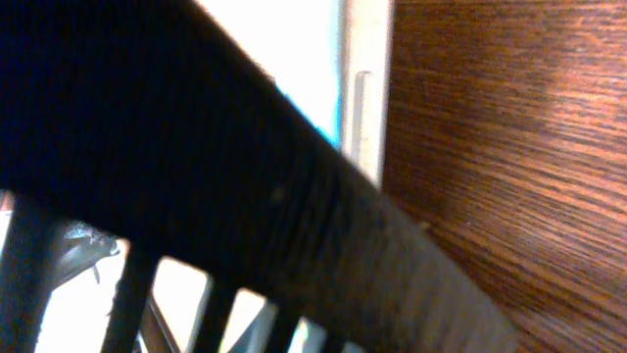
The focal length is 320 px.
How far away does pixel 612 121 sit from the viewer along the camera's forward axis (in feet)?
0.17

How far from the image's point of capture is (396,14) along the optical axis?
0.08m

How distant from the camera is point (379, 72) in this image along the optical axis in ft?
0.27
